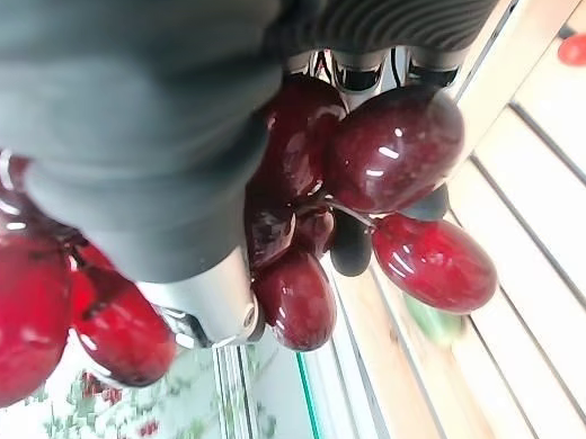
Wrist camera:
[request] Distance of the spot at (x=326, y=312) from camera < 8 cm?
[reply] no
[request] Tell me if the spot at (x=472, y=251) is beyond 6 cm from the camera.
[reply] yes
[request] What's the range from the camera to the spot at (x=194, y=139)? Report lengths in cm. A rough figure will do. Reply in plain English.
[reply] It's about 5 cm away.
[request] What distance is the spot at (x=269, y=155) from the camera at? Report lengths in cm. A rough figure will do. Reply in plain English.
[reply] About 9 cm.
